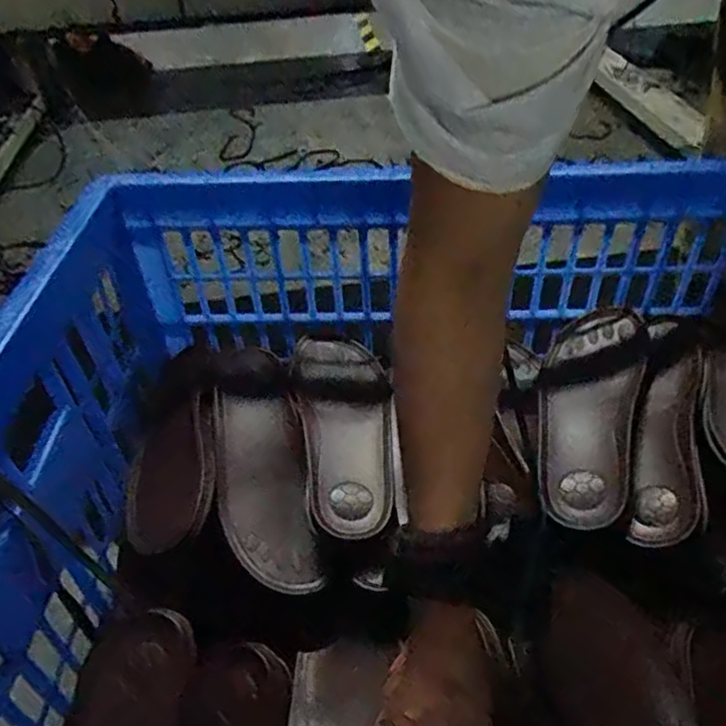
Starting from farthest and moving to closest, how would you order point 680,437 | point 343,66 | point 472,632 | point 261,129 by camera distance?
point 343,66, point 261,129, point 680,437, point 472,632

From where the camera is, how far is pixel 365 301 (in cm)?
70.4

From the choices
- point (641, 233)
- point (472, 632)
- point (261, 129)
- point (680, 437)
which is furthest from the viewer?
point (261, 129)

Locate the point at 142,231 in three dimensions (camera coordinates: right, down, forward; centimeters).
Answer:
(-21.6, -12.9, 63.4)

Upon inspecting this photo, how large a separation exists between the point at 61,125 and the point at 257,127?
522 mm

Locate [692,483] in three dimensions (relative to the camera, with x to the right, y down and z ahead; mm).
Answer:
(274, 100, 536)

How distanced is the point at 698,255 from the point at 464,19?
19.57 inches

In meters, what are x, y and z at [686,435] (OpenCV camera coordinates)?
(0.282, 0.063, 0.563)

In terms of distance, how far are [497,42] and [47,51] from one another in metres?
1.73

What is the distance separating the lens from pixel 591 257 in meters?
0.65

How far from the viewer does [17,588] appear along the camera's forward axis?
45.8 cm

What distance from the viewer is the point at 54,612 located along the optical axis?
0.50 m

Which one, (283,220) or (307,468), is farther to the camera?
(283,220)

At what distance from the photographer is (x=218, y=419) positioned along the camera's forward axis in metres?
0.63

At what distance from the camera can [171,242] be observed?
2.154 ft

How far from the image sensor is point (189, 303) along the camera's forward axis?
727 mm

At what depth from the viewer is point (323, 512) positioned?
1.833 feet

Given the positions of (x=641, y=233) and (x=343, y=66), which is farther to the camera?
(x=343, y=66)

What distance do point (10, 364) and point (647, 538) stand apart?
508 millimetres

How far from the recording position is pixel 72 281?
550mm

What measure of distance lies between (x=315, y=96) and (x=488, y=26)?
1.79 meters

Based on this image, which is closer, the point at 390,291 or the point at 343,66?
the point at 390,291

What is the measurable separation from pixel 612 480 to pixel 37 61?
1687mm
